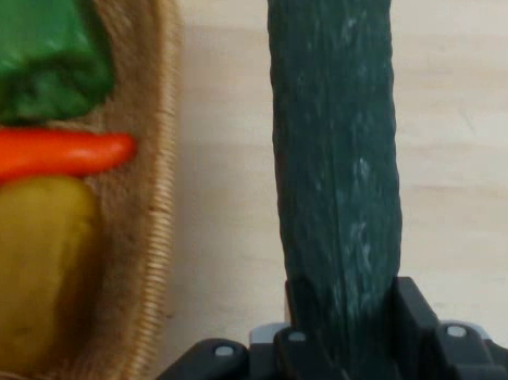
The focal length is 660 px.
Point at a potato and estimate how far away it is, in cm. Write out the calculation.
Location: (27, 268)
Edges: (2, 369), (58, 176)
Size in the image = sqrt((58 - 2)^2 + (369 - 176)^2) = 201 px
Actual size: about 9.0 cm
Distance = focal length * actual size / size in the image = 660 * 9.0 / 201 = 29.6 cm
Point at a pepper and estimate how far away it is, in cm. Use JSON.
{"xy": [27, 45], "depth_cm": 30.0}
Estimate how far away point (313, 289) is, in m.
0.181
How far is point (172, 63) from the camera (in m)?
0.302
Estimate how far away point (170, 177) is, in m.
0.287
